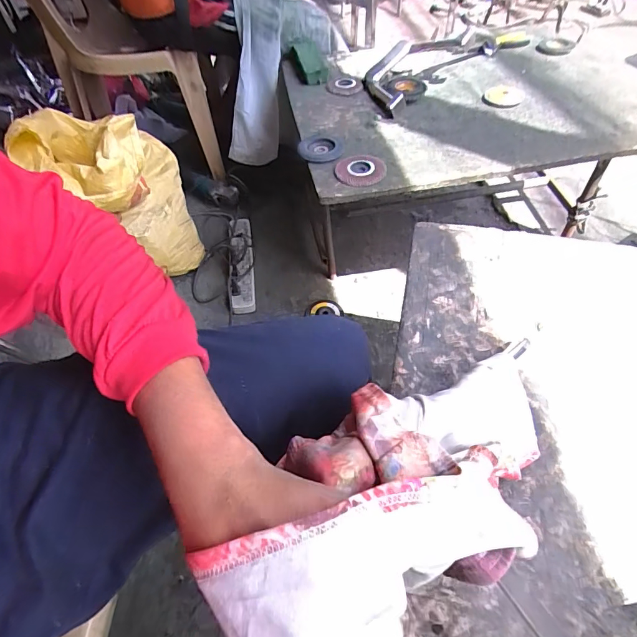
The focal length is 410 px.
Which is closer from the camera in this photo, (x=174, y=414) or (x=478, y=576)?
(x=174, y=414)

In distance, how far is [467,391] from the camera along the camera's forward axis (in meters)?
0.380

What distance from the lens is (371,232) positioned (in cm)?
123.1

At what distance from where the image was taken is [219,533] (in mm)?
212

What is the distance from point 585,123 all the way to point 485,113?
7.57 inches

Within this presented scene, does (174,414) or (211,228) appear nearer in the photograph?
(174,414)

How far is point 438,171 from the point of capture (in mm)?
761

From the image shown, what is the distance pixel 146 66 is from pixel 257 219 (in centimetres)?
48.6

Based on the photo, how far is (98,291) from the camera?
0.949 ft

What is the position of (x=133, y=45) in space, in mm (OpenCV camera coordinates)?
(-617, -909, 1367)

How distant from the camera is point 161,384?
0.258 metres

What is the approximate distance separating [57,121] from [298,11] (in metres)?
0.687

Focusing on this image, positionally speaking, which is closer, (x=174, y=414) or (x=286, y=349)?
(x=174, y=414)

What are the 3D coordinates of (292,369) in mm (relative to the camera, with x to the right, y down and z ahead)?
(-23, 47, 373)

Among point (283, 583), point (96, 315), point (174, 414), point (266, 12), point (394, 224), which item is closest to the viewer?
point (283, 583)

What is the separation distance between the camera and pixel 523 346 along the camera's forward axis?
489mm

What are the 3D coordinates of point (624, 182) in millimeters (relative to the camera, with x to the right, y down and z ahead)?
(1157, -513, 1556)

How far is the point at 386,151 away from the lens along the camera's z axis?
81.4cm

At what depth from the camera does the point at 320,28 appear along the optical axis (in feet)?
3.686

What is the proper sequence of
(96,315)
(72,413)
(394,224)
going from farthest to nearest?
(394,224), (72,413), (96,315)

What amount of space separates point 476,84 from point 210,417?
1.019m

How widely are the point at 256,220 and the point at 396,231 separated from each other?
0.442 m

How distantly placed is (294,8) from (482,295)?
101.5cm
